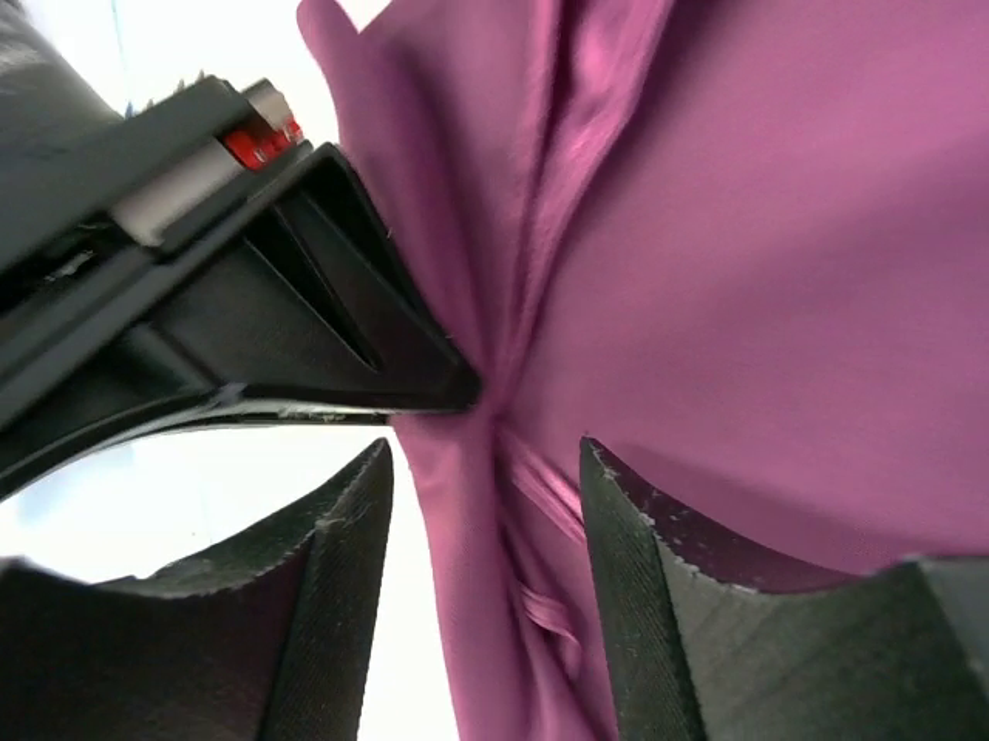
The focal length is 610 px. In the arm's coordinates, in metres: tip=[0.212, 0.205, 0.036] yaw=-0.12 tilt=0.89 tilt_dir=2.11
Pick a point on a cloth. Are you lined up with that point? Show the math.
Cloth: pixel (691, 224)
Spot straight below the gripper: (554, 424)
Error right in the image ≈ 0.038 m
Error up in the image ≈ 0.055 m
Image right, in the arm's axes = (cos(yaw), sin(yaw)) = (cos(-0.12), sin(-0.12)) = (0.993, -0.120)
Image up, in the arm's axes = (-sin(yaw), cos(yaw)) = (0.120, 0.993)
Move = error right × image right + error up × image up = 0.038 × (0.993, -0.120) + 0.055 × (0.120, 0.993) = (0.044, 0.050) m
Goal = tip + move = (0.212, 0.205) + (0.044, 0.050) = (0.256, 0.255) m
Distance to move = √(0.044² + 0.050²) = 0.067 m
Lined up (within 0.02 m)? 0.067 ≥ 0.02, so no
